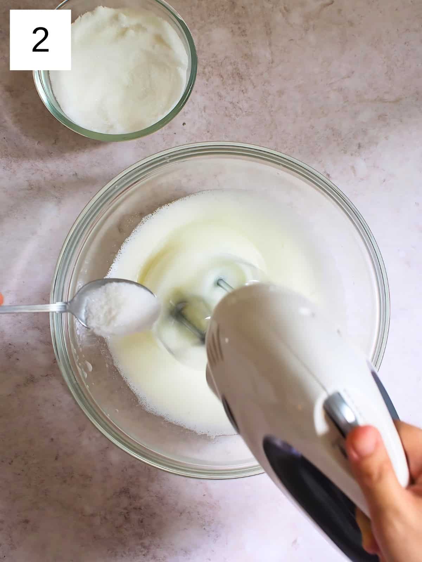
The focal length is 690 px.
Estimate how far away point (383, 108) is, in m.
0.57
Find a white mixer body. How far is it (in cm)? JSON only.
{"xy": [295, 383], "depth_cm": 36.4}
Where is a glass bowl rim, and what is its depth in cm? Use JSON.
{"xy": [117, 189], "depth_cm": 51.2}
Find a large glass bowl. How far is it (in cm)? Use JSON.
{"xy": [174, 182], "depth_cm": 53.4}
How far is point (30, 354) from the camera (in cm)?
55.1
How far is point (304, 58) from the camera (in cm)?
56.6
